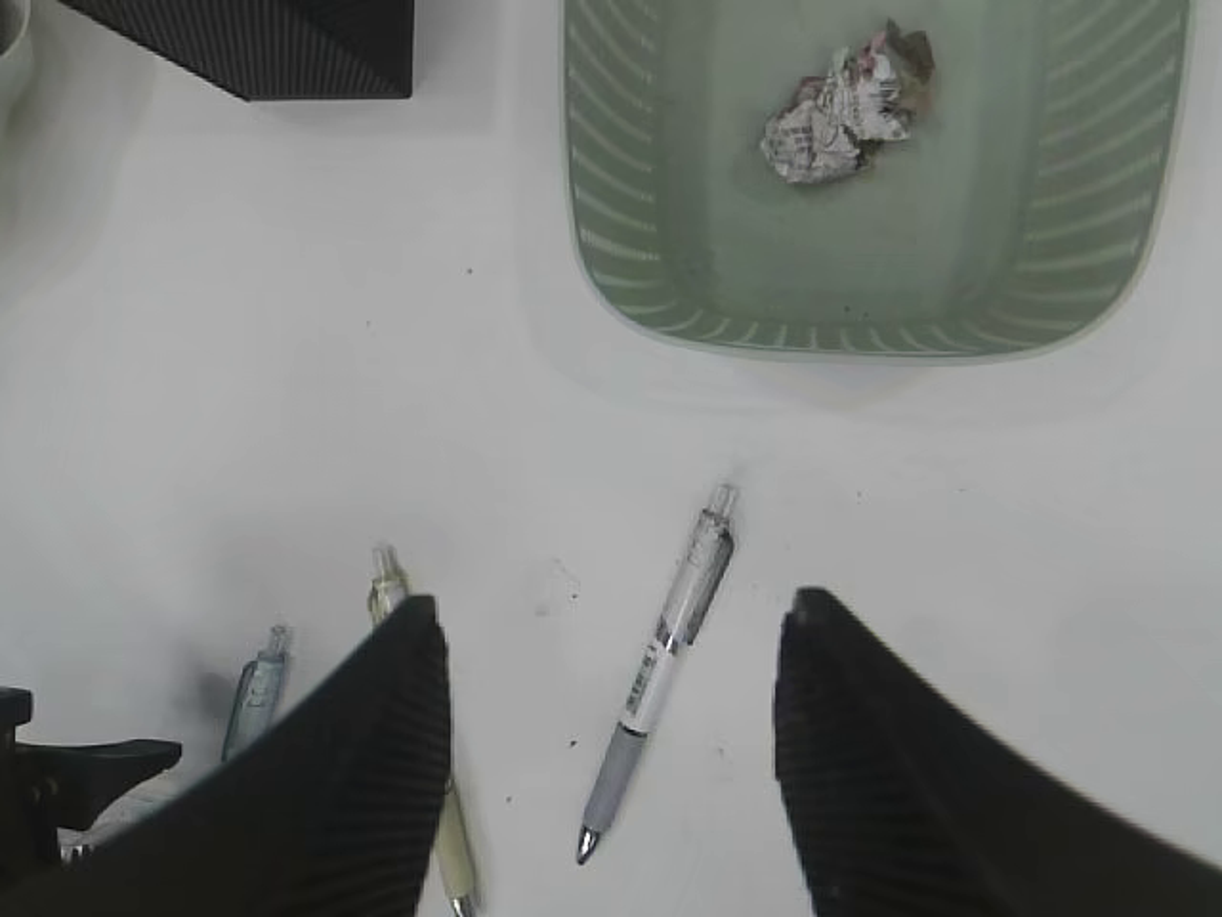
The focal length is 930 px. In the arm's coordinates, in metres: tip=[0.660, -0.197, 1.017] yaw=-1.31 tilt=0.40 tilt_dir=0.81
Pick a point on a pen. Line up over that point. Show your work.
Pen: pixel (711, 545)
Spot straight below the gripper: (726, 437)
Error right in the image ≈ -0.004 m
Error up in the image ≈ -0.038 m
Image right, in the arm's axes = (cos(yaw), sin(yaw)) = (cos(-1.31), sin(-1.31)) = (0.258, -0.966)
Image up, in the arm's axes = (-sin(yaw), cos(yaw)) = (0.966, 0.258)
Move = error right * image right + error up * image up = -0.004 * (0.258, -0.966) + (-0.038) * (0.966, 0.258) = (-0.038, -0.006) m
New position = tip + move = (0.660, -0.197) + (-0.038, -0.006) = (0.622, -0.203) m
Distance to move = sqrt((-0.038)^2 + (-0.006)^2) = 0.038 m
Already lined up (within 0.02 m)? 0.038 >= 0.02, so no
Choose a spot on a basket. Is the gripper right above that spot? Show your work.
Basket: pixel (990, 237)
Spot straight below the gripper: (726, 437)
Error right in the image ≈ 0.087 m
Error up in the image ≈ 0.069 m
Image right, in the arm's axes = (cos(yaw), sin(yaw)) = (cos(-1.31), sin(-1.31)) = (0.258, -0.966)
Image up, in the arm's axes = (-sin(yaw), cos(yaw)) = (0.966, 0.258)
Move = error right * image right + error up * image up = 0.087 * (0.258, -0.966) + 0.069 * (0.966, 0.258) = (0.089, -0.066) m
New position = tip + move = (0.660, -0.197) + (0.089, -0.066) = (0.749, -0.263) m
Distance to move = sqrt(0.089^2 + (-0.066)^2) = 0.111 m
Lined up (within 0.02 m)? 0.111 >= 0.02, so no
